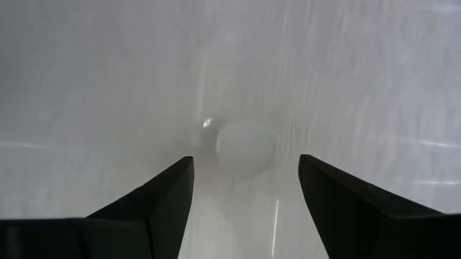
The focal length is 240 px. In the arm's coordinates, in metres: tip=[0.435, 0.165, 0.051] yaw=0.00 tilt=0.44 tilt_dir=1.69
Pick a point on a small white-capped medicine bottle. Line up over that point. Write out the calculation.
Small white-capped medicine bottle: at (245, 147)
Going straight down, the gripper lands at: (248, 163)
Error right in the image ≈ -0.002 m
Error up in the image ≈ 0.009 m
Image right, in the arm's axes = (cos(yaw), sin(yaw)) = (cos(0.00), sin(0.00)) = (1.000, 0.000)
Image up, in the arm's axes = (-sin(yaw), cos(yaw)) = (0.000, 1.000)
Move = error right × image right + error up × image up = -0.002 × (1.000, 0.000) + 0.009 × (0.000, 1.000) = (-0.002, 0.009) m
Target = tip + move = (0.435, 0.165) + (-0.002, 0.009) = (0.433, 0.174) m
Distance to move = √((-0.002)² + 0.009²) = 0.009 m
Lined up to begin with (within 0.02 m)? 0.009 < 0.02, so yes
